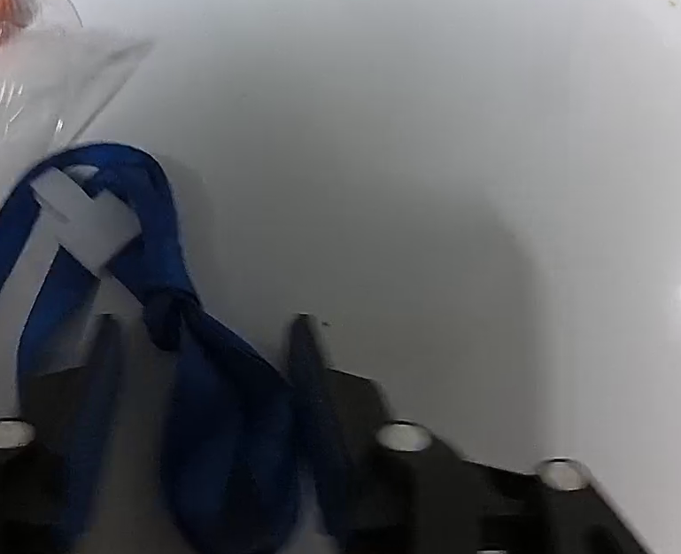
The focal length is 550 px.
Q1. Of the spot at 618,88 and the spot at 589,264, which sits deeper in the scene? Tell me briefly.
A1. The spot at 618,88 is further.

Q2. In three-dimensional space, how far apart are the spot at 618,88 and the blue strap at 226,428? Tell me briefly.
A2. I get 20.3 centimeters.

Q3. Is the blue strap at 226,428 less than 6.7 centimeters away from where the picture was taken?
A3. no

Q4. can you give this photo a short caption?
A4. a dark gripper reaches around a knotted blue strap near some clear plastic.

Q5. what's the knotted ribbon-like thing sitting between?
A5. the dark gripper's two fingers

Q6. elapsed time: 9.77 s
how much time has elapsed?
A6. 9.77 seconds have elapsed.

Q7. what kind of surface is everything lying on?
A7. a plain, pale, smooth surface

